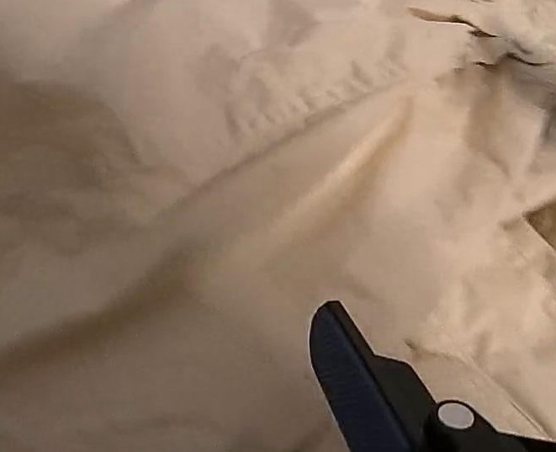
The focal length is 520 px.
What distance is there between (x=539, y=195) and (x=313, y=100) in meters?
0.124

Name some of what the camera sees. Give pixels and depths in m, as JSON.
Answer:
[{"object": "large cream shirt", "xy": [186, 138], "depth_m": 0.177}]

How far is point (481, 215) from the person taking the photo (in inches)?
8.56

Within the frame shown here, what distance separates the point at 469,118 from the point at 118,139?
181 millimetres

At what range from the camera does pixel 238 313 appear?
0.153 meters

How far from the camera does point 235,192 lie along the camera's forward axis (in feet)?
0.583

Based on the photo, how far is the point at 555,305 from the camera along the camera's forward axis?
199 mm

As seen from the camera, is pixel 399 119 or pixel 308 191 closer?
pixel 308 191

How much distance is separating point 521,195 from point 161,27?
181 millimetres

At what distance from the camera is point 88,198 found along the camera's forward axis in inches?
6.05

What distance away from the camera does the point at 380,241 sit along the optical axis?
191 mm

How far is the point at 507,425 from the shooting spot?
16.3cm

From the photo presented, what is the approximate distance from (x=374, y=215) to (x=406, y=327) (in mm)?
45

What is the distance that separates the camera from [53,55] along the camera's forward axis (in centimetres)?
16.4

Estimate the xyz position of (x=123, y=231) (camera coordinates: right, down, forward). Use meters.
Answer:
(-0.048, 0.002, 0.157)

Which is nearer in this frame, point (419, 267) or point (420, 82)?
point (419, 267)

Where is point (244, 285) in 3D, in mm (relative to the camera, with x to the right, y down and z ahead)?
(-10, 18, 160)
